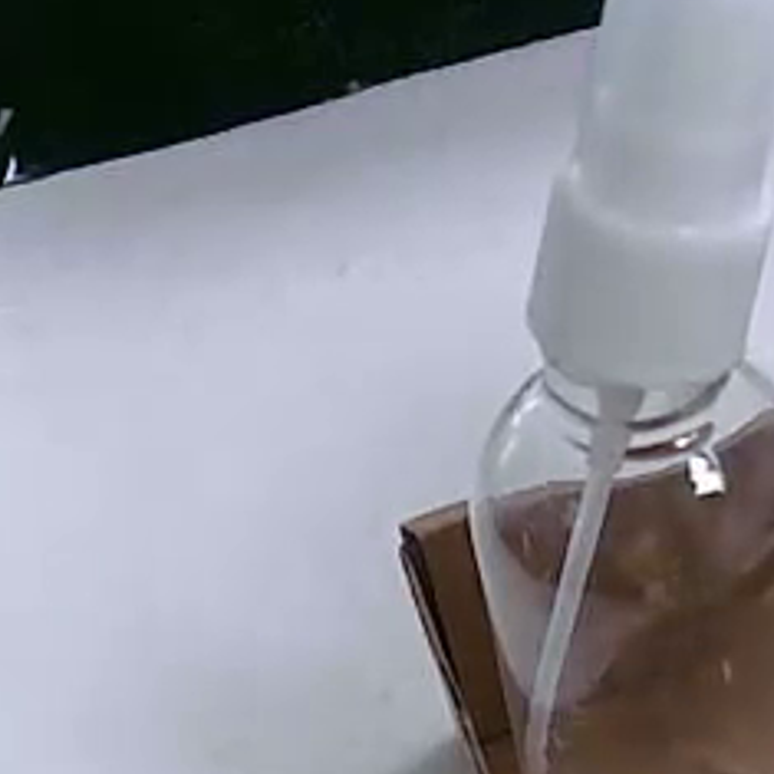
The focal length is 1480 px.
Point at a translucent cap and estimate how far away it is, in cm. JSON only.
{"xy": [643, 284], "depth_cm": 14.2}
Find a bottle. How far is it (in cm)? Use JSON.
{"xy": [650, 489], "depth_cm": 16.1}
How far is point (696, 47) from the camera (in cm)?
13.0
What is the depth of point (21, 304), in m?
0.373
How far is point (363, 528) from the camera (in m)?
0.298
